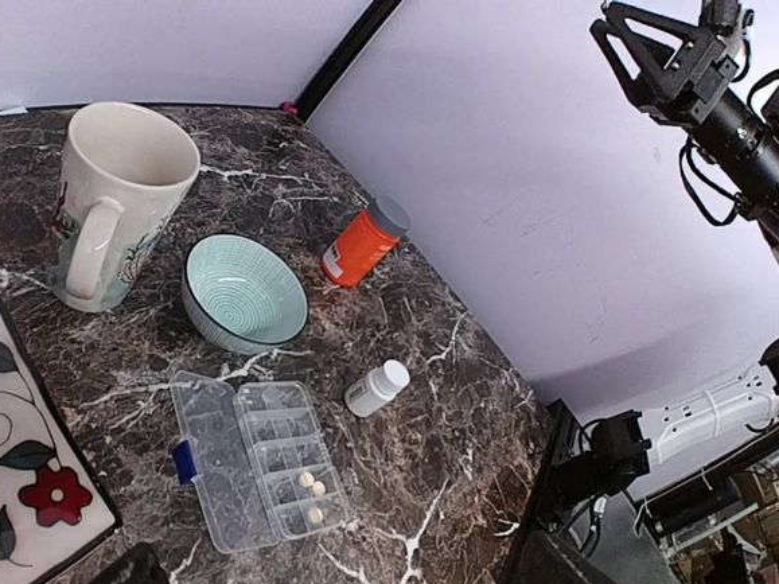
Does a rightward nudge carry the pale green bowl at (242,295) toward the centre or away from the centre of the image?
toward the centre
Does the mug at (128,160) appear somewhere other than left of the photo's centre?
no
To push the mug at (128,160) off the farther of the photo's left and right edges, which side of it do I poke, right or left?
left
In a depth visualization where nearer surfaces are drawn brighter, which would appear brighter, the orange bottle at (380,225) or the mug at (128,160)?
the mug
Suppose the orange bottle at (380,225) were placed in the mug at (128,160)'s spot. Would it appear larger in the camera image than it does now?
yes
